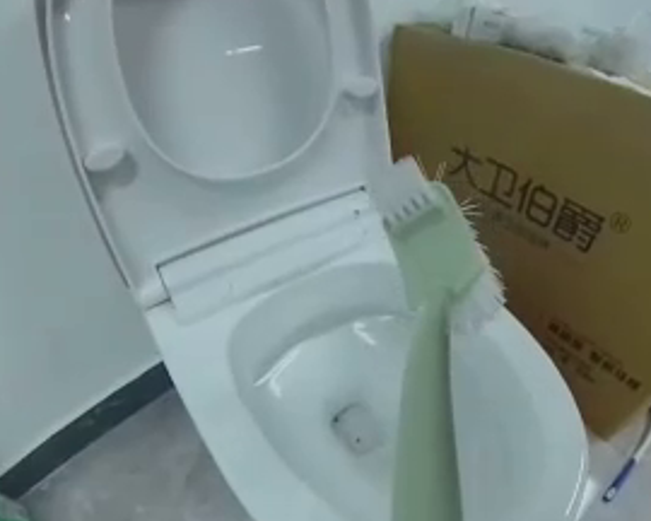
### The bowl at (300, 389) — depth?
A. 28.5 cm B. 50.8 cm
B

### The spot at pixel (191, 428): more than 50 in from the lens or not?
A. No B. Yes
A

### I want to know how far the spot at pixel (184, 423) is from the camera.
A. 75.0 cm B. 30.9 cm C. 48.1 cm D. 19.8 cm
A

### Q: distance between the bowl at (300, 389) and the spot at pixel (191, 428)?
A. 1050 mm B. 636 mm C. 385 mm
C

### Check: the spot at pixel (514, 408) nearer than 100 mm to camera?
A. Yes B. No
B

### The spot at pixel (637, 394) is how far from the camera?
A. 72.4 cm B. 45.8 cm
B

